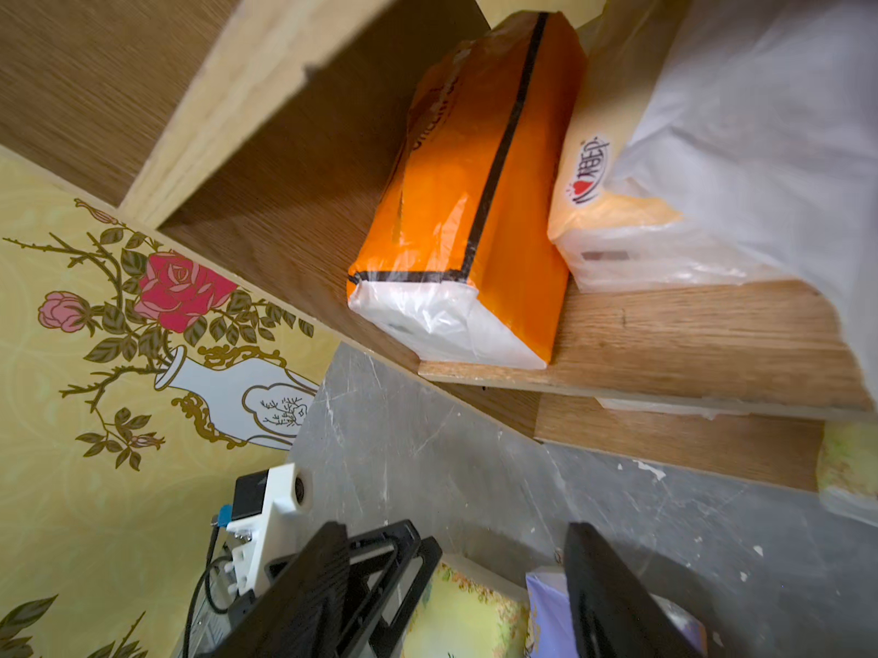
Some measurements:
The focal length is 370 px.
Prompt: How far is the tan pack at (x=613, y=216) displaced sideways from the gripper fingers?
Response: right: 2.2 in

Prompt: What forward advance puts the fingertips level with the tan pack at (x=613, y=216)?
Response: around 2.7 in

Prompt: To aim at the tan pack at (x=613, y=216), must I shift up or down in what my camera sees?
Response: up

